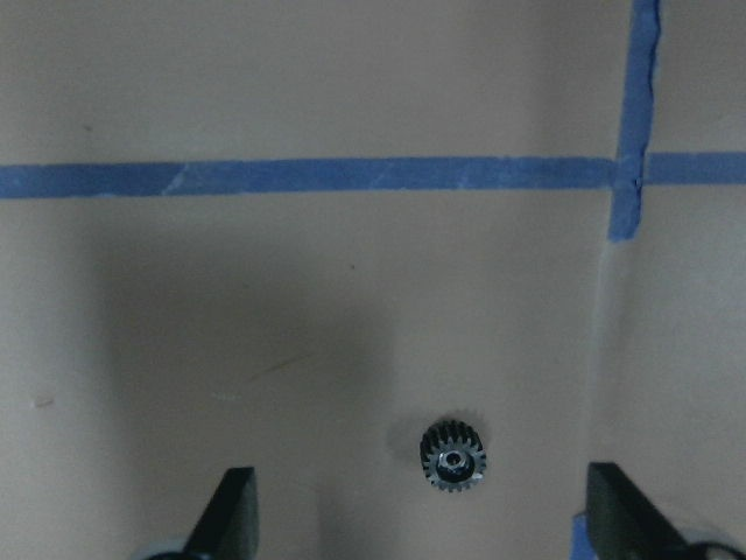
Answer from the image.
**Question:** how far till the fingertips are even with the bearing gear
Report lengths in centimeters.
**Answer:** 2cm

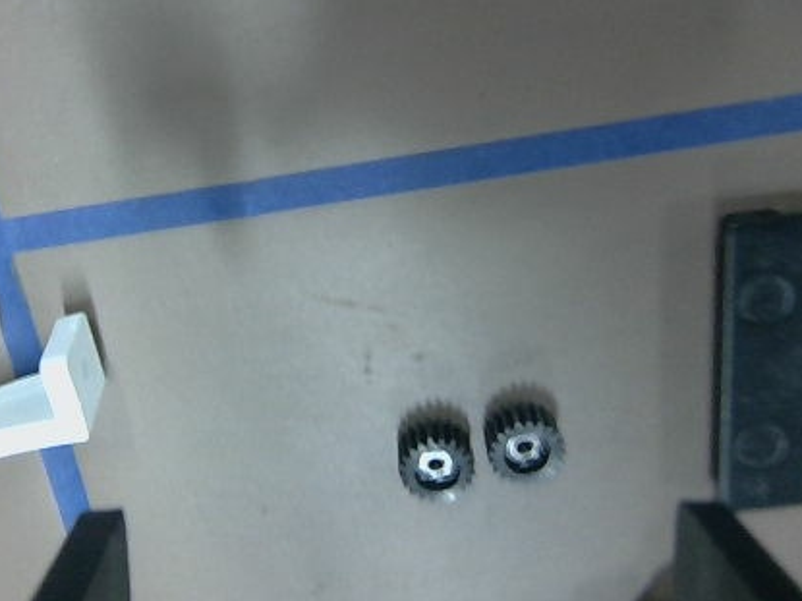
**Question:** how far till the fingertips are even with the bearing gear seen at (524, 441)
Report lengths in centimeters.
**Answer:** 10cm

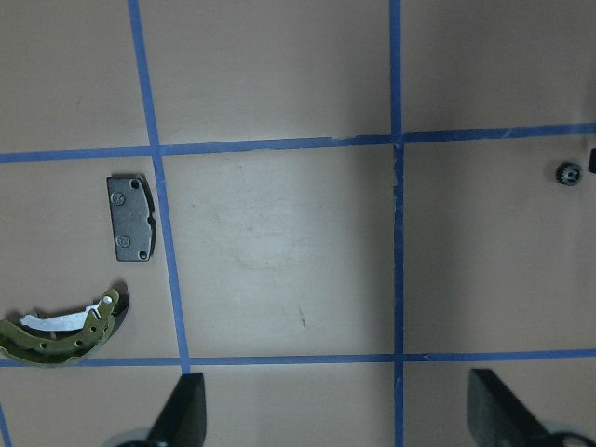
**Question:** how far till the fingertips are even with the small black bearing gear
Report lengths in centimeters.
**Answer:** 26cm

